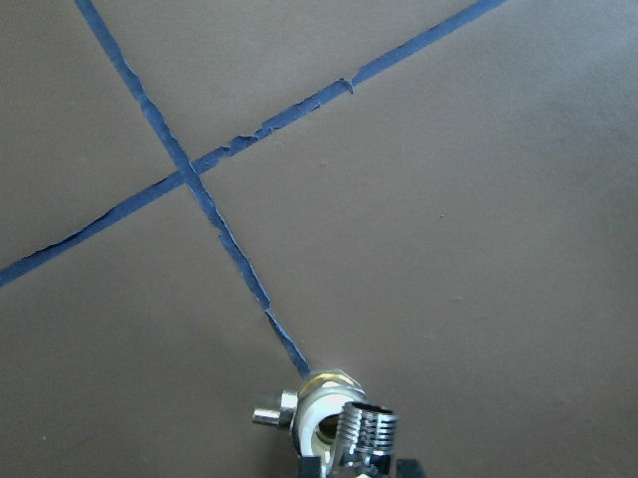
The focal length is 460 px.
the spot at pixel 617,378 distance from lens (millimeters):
302
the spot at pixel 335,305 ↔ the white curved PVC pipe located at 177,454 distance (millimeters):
not in view
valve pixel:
316,405
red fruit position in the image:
not visible
